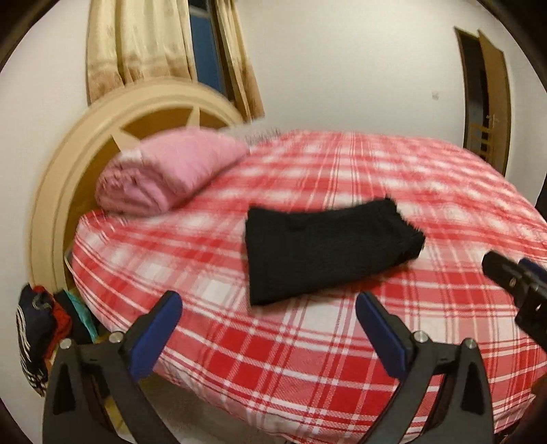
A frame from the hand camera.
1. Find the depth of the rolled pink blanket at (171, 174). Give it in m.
That's 0.487 m.
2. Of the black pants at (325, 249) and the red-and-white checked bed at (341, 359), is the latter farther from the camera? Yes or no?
No.
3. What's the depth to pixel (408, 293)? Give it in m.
0.237 m, roughly.
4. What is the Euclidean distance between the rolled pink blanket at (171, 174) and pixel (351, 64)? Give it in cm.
That's roughly 191.1 cm.
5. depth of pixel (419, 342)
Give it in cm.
6.4 cm or so.
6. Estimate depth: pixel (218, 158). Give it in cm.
The depth is 66.2 cm.
